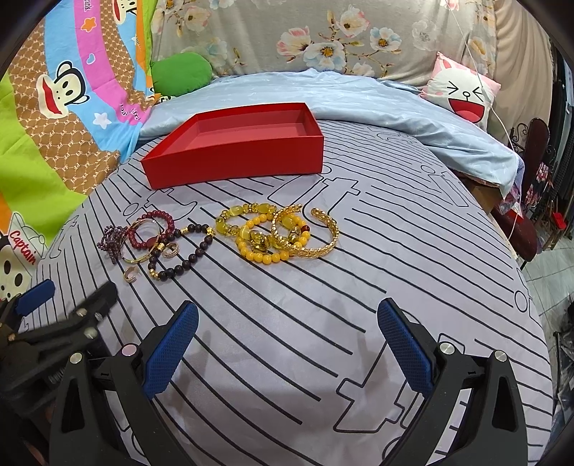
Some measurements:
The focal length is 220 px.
The additional distance from the camera to the pale blue blanket seen at (377, 100), beyond the grey cover seen at (323, 341), is 41 cm.
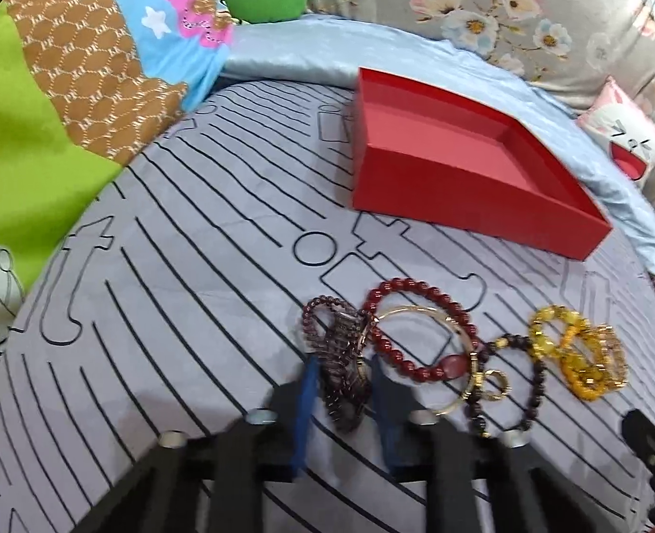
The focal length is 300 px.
The additional distance from the camera to point (221, 112), beyond point (194, 366), is 16 cm.
